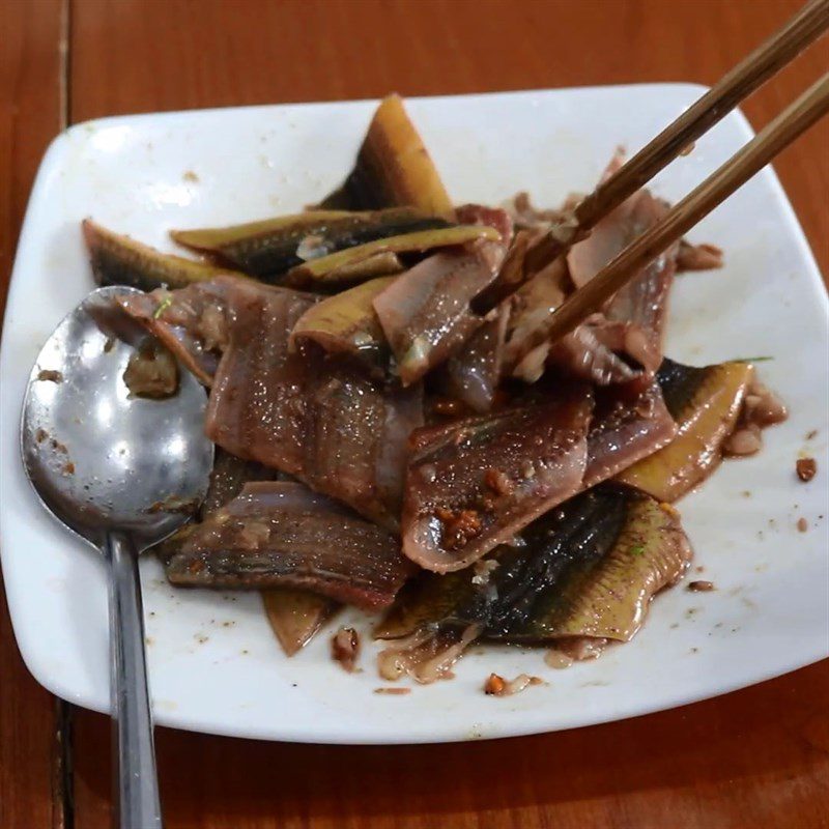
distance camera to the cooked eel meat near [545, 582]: 31 cm
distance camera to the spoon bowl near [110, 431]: 32 cm
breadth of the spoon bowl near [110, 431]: 5 cm
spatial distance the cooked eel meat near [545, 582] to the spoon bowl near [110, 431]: 11 cm
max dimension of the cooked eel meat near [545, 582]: 8 cm
